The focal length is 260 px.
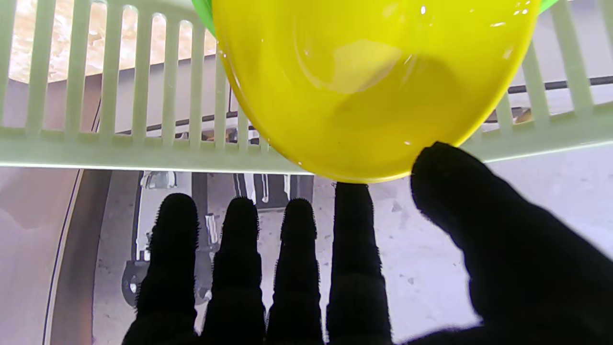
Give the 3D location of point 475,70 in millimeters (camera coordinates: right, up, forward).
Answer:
(87, 49, 126)

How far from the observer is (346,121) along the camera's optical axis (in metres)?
0.142

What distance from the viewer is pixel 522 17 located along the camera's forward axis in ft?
0.382

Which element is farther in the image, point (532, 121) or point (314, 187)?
point (314, 187)

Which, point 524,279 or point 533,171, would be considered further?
point 533,171

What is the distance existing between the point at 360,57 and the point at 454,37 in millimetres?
47

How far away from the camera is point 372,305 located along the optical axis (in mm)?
91

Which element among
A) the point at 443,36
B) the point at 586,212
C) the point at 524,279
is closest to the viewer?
the point at 524,279

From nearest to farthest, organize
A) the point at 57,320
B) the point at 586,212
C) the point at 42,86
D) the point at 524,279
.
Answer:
the point at 524,279 → the point at 42,86 → the point at 586,212 → the point at 57,320

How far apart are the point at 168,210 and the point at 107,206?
0.294 metres

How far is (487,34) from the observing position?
0.123 metres

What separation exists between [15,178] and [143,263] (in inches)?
8.82

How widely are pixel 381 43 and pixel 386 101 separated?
3.1cm

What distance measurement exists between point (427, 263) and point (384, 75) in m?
0.242

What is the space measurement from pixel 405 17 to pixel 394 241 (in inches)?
9.43

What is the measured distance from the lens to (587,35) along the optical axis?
0.298m

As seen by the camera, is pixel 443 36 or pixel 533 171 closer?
pixel 443 36

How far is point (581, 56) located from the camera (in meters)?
0.157

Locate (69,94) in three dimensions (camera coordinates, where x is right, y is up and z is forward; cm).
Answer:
(-14.7, 5.0, 16.8)

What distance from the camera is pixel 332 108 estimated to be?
0.471ft

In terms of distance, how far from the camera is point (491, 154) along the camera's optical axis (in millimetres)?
198

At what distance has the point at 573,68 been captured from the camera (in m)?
0.160

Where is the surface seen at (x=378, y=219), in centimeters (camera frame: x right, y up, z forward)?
(9.6, -5.6, 30.8)
